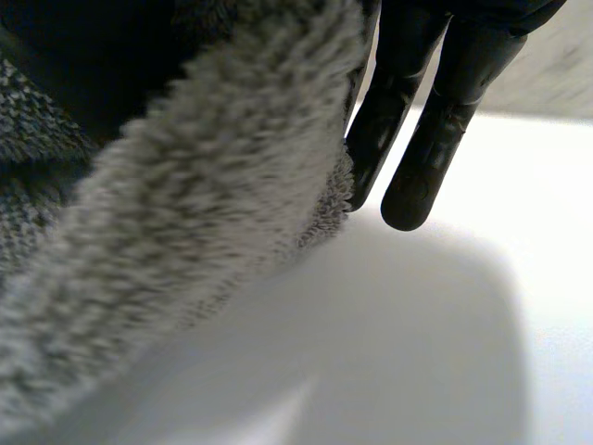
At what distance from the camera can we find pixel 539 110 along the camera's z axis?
47.0 cm

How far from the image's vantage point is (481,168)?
262mm

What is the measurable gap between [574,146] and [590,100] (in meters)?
0.180

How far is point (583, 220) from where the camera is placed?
0.668 ft

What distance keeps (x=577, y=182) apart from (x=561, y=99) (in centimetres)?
29.0

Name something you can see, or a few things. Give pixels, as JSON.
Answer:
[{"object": "fluffy towel", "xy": [186, 241]}]

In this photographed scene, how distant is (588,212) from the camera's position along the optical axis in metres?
0.208

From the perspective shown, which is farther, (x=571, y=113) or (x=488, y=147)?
(x=571, y=113)

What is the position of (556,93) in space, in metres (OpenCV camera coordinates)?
(0.331, -0.159, 0.455)

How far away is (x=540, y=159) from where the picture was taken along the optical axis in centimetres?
28.4

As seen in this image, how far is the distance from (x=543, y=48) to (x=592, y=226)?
1.170 feet

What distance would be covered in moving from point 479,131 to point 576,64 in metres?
0.182

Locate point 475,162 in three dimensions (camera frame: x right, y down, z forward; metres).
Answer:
(0.137, -0.043, 0.273)

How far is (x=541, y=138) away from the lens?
1.161ft

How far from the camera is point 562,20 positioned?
0.427 m

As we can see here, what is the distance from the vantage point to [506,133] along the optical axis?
37.0cm
